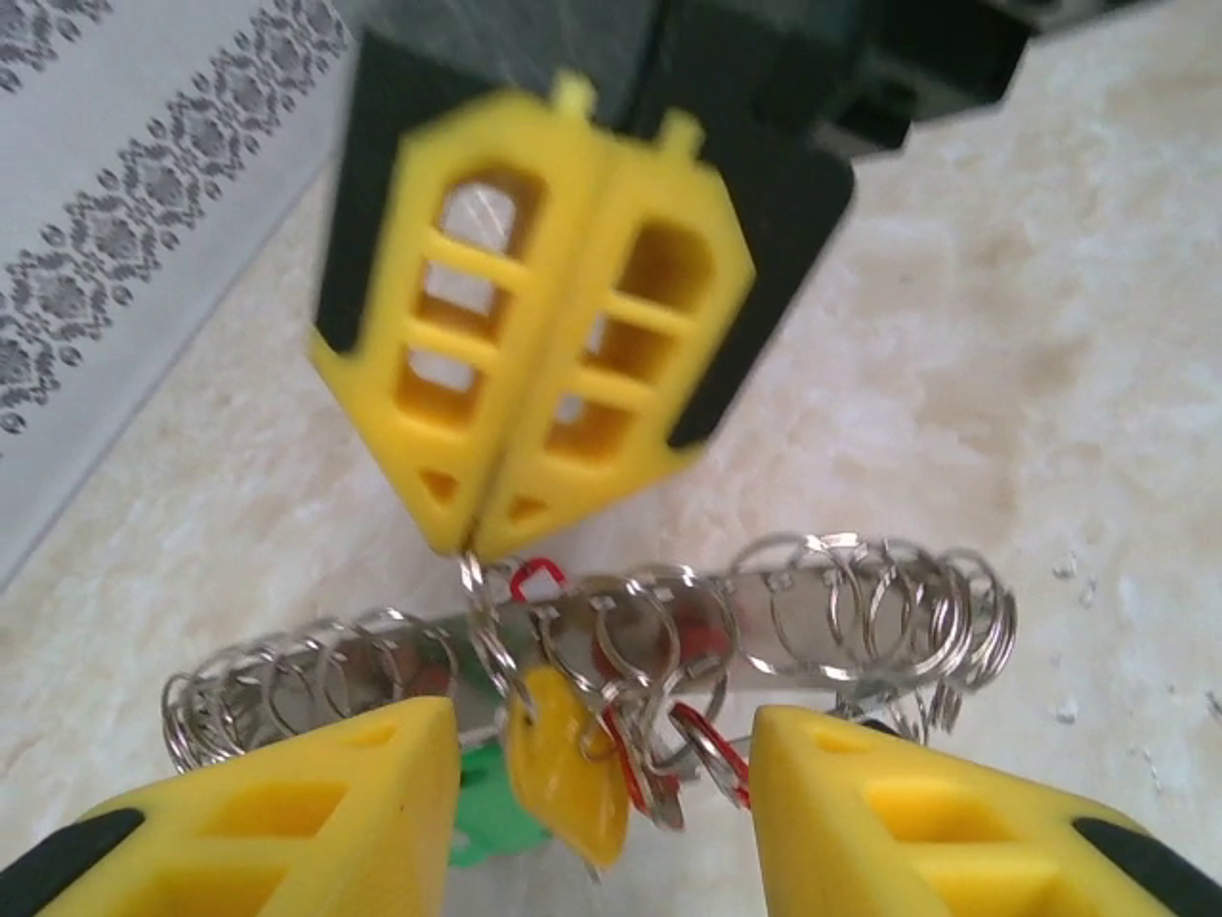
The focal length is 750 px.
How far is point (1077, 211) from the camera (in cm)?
32.3
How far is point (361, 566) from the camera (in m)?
0.36
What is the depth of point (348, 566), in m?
0.36
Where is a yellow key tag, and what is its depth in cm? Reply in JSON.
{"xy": [575, 791], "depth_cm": 11.2}
